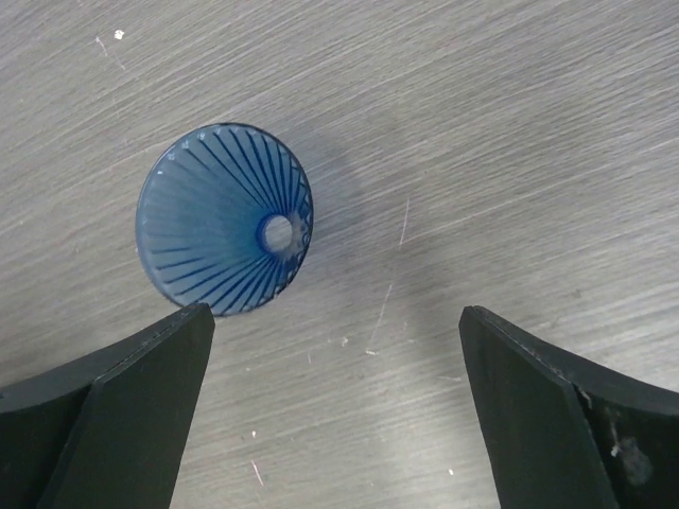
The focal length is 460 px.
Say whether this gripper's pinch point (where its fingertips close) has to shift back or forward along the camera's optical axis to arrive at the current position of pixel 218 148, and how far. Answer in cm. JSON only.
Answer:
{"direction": "forward", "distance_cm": 8.2}

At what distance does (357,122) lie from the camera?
0.945ft

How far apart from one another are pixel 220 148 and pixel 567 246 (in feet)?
0.632

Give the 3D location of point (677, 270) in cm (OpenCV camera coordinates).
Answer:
(17.6, 0.9, 23.6)

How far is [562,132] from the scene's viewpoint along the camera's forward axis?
0.836 feet

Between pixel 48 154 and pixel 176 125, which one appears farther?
pixel 48 154

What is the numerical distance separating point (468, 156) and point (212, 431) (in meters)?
0.239

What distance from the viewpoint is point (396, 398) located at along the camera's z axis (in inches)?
10.70

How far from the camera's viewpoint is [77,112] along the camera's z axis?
1.145 ft

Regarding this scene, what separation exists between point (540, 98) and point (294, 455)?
0.260 metres

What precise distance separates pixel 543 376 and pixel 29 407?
8.9 centimetres

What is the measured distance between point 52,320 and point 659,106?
1.383 ft

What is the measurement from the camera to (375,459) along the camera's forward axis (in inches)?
10.75

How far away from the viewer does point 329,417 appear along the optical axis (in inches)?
11.10

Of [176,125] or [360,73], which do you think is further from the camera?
[176,125]

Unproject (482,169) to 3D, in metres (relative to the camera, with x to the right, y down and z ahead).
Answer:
(0.083, -0.049, 0.266)

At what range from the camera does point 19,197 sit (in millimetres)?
361

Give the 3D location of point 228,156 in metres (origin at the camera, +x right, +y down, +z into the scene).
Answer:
(-0.056, -0.050, 0.234)

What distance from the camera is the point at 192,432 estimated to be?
1.008ft

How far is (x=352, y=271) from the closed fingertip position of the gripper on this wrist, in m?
0.135

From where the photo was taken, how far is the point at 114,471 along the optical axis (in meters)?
0.087

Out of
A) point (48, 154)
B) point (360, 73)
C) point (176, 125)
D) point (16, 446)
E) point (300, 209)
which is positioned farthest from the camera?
point (48, 154)

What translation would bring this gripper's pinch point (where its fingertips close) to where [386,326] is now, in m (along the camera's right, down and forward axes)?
(0.030, 0.023, 0.127)

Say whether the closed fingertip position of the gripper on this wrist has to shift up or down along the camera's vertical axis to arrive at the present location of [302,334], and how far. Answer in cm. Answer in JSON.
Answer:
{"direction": "down", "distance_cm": 3.1}

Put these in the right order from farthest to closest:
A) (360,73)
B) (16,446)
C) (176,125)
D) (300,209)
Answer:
1. (176,125)
2. (360,73)
3. (300,209)
4. (16,446)

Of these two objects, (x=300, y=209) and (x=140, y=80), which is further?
(x=140, y=80)

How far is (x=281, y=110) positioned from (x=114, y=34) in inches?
6.07
